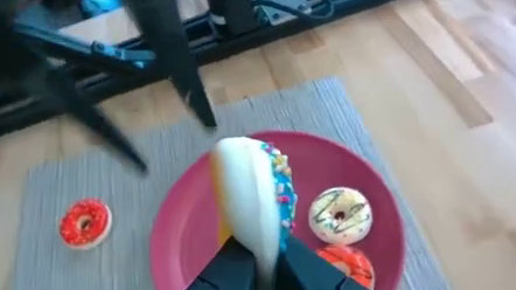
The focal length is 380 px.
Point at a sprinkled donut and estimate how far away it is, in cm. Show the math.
Position in the image: (86, 220)
Edges: (66, 244), (105, 205)
Span in pixels = sqrt((105 - 66)^2 + (244 - 205)^2) = 55 px
Actual span ≈ 4.9 cm
Distance from the camera = focal length * actual span / span in pixels = 380 * 4.9 / 55 = 33.9 cm
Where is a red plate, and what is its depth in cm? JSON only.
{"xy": [328, 167], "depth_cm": 33.0}
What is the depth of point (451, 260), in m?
0.287
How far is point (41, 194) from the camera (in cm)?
40.8
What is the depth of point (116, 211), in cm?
37.6
